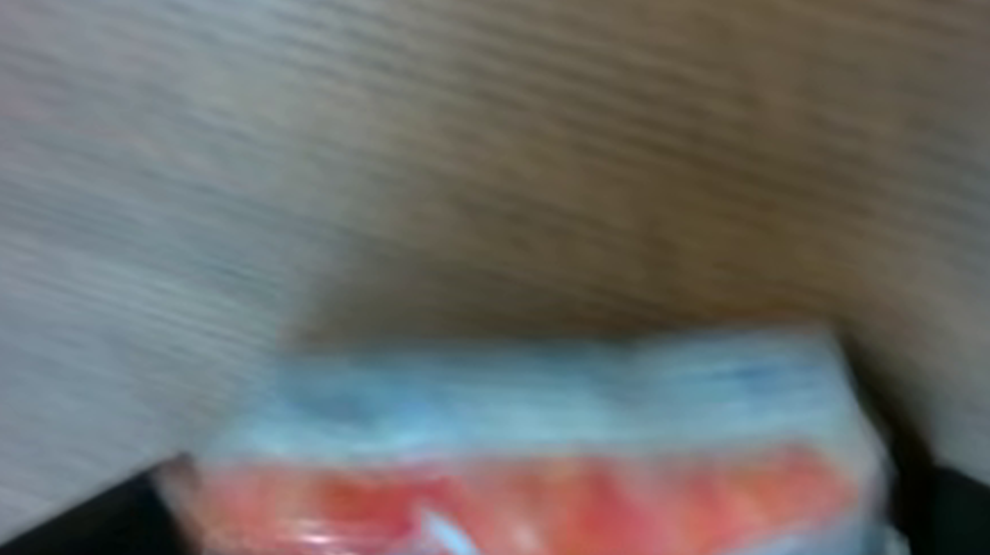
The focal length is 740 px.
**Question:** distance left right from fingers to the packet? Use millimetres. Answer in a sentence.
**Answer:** It's 2mm left.

